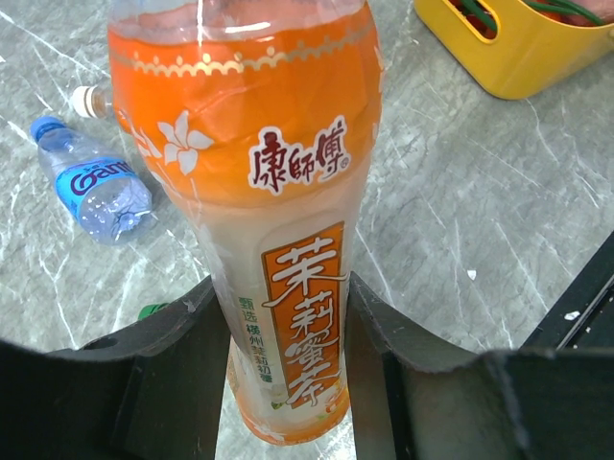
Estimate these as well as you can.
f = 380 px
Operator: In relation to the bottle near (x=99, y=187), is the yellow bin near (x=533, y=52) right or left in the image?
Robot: right
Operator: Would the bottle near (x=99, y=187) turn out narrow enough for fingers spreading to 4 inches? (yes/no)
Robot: yes
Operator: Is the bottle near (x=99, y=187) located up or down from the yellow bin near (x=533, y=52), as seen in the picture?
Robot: down
